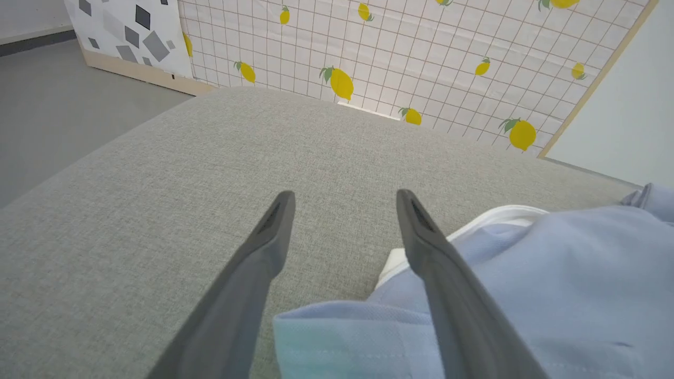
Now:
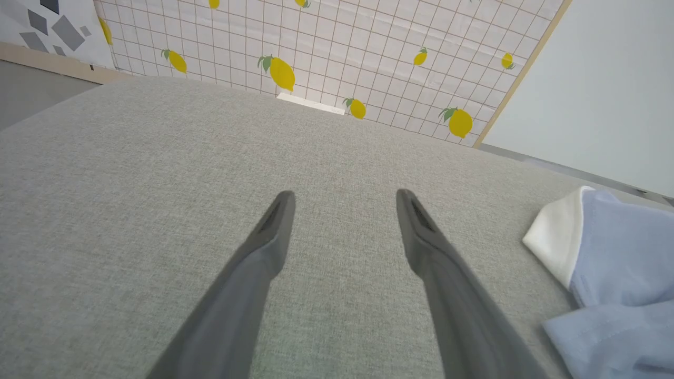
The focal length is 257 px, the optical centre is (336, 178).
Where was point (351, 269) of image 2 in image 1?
hidden
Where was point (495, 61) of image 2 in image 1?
[564, 71]
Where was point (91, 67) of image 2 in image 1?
[173, 76]
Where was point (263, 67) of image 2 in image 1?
[324, 77]
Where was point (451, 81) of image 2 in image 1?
[515, 91]
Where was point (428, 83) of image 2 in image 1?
[489, 93]
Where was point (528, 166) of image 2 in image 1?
[607, 181]
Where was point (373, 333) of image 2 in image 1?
hidden
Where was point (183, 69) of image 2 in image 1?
[252, 79]
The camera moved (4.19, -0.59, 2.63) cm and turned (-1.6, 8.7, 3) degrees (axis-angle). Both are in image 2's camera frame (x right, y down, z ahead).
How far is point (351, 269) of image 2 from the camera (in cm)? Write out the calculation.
Match in image 1: hidden, so can't triangulate
Depth ≈ 16.1 cm
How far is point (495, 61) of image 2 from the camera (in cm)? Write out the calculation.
Match in image 1: (564, 71)
Lens distortion: too large to triangulate
Depth ≈ 70.6 cm
